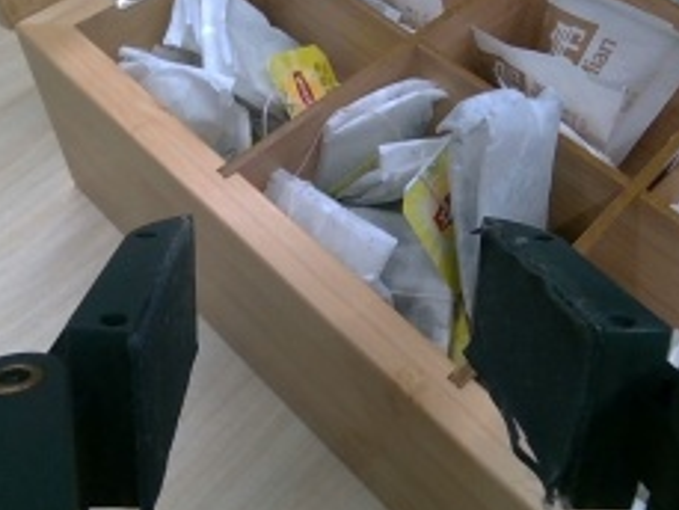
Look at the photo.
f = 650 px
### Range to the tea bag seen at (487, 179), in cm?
14.2

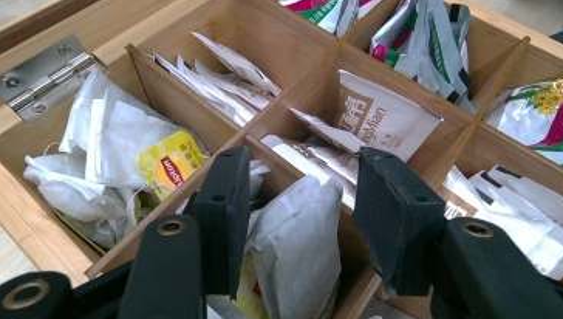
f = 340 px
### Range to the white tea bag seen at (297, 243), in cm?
9.4

